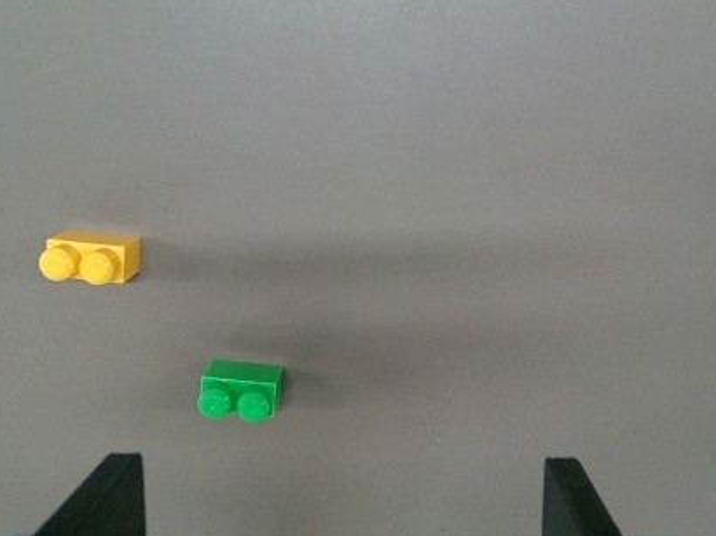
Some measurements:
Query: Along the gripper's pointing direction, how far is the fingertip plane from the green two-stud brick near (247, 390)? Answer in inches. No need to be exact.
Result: 15
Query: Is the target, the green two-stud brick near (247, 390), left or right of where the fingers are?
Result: left
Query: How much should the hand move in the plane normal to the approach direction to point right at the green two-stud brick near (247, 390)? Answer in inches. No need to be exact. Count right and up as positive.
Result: -4, -5
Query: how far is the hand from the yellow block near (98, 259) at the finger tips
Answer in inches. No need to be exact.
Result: 17
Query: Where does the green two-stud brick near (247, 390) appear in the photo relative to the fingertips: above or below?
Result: above
